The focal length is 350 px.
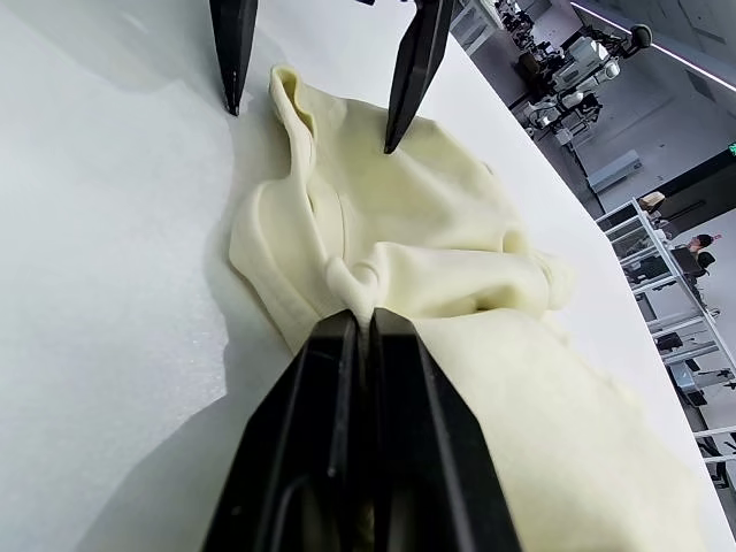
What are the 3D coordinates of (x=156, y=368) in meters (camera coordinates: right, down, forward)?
(-0.049, 0.017, 0.083)

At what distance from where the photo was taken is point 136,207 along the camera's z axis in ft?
0.320

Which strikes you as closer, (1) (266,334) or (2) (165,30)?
(1) (266,334)

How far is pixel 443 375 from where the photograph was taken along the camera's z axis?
0.071m

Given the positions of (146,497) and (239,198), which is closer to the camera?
(146,497)

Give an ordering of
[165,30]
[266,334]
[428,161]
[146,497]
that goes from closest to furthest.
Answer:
[146,497]
[266,334]
[165,30]
[428,161]

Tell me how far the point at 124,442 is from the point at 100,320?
2.8cm

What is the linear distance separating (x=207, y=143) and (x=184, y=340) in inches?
2.98

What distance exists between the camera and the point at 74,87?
101mm

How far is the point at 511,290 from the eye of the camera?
0.155 m

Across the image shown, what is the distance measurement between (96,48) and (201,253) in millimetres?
79

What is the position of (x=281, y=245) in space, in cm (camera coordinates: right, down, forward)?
(-2.8, -1.7, 11.5)

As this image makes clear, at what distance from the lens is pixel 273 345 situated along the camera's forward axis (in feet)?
0.341

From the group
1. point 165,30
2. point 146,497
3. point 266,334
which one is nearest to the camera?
point 146,497

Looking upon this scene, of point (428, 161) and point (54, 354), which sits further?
point (428, 161)

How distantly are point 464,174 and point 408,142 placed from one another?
3.3cm

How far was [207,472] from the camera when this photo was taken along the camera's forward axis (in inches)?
3.16

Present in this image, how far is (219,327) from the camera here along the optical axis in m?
0.097

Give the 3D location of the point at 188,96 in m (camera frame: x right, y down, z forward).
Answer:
(-0.066, -0.074, 0.129)

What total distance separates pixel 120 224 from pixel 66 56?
61mm

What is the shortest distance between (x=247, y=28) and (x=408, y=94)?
69 mm

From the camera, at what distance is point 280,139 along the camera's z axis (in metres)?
0.155

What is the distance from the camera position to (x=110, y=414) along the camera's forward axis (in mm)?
73
